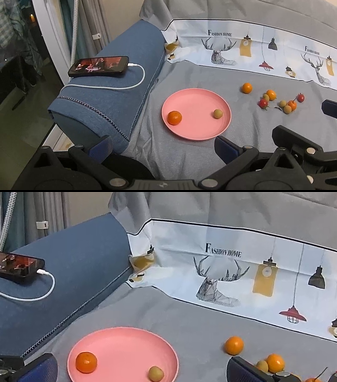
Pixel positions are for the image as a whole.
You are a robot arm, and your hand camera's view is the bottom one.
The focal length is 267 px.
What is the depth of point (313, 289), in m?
0.683
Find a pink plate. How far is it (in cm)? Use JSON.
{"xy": [124, 341], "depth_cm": 54.3}
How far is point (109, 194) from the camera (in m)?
1.097
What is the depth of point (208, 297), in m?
0.722
